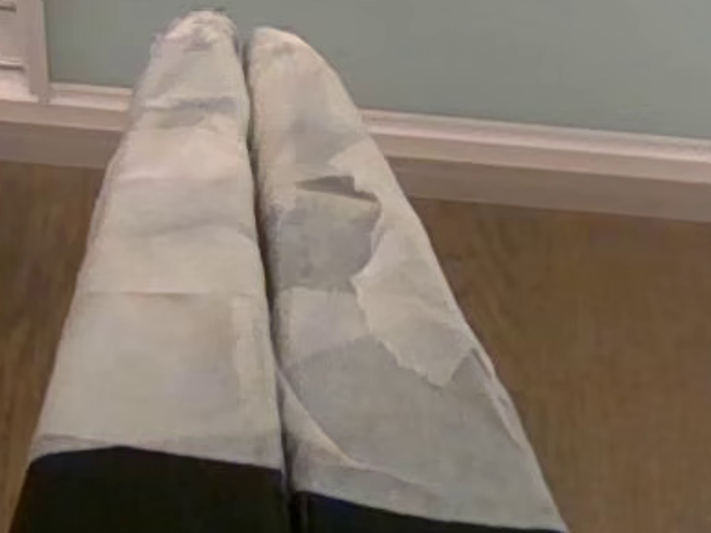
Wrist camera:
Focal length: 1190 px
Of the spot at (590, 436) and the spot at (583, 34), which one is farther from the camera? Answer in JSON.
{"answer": "spot at (590, 436)"}
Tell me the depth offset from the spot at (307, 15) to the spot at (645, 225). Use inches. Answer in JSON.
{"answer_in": 8.1}
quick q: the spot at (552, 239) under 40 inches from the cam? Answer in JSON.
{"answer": true}
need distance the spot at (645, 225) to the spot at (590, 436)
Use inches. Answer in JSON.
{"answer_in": 5.5}
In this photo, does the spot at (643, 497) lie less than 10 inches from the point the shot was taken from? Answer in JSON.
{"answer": false}
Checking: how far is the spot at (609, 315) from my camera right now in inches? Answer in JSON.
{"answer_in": 30.1}
